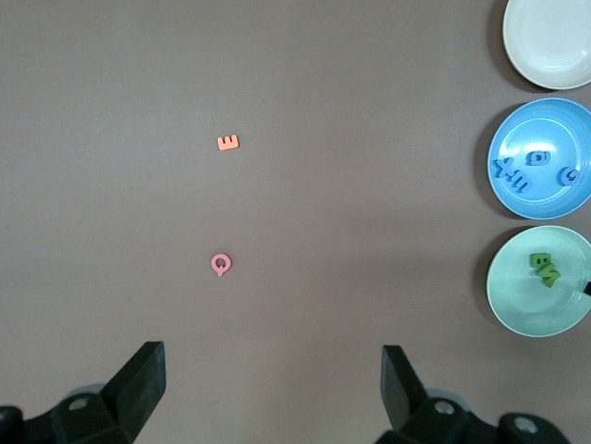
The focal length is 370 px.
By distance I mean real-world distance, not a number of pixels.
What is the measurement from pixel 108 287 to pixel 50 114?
301 millimetres

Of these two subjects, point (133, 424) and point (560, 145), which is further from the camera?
point (560, 145)

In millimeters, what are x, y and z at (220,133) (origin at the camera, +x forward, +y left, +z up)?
(609, 124, 145)

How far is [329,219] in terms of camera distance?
0.631m

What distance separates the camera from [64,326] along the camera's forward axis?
0.648 metres

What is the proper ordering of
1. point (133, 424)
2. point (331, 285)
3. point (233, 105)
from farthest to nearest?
point (331, 285), point (233, 105), point (133, 424)

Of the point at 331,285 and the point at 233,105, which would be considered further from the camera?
the point at 331,285

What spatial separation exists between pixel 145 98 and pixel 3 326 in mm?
472

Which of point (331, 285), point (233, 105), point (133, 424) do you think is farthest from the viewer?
point (331, 285)

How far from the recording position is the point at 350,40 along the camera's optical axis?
1.942ft

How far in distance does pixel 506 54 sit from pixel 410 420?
2.211 ft

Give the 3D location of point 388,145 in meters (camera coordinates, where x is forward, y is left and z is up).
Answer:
(0.615, -0.156, 0.128)

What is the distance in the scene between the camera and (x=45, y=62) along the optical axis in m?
0.589

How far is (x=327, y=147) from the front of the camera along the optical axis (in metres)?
0.614

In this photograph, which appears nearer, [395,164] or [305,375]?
[395,164]

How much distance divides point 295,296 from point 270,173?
218mm

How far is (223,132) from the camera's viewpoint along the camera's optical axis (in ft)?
1.996

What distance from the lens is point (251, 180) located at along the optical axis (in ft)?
2.034

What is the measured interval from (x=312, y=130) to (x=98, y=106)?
1.155 ft

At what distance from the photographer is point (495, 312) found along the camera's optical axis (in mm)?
633

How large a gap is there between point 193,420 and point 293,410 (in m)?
0.186

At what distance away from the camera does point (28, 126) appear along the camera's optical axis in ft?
1.974

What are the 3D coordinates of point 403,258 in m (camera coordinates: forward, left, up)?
(0.642, -0.187, -0.064)
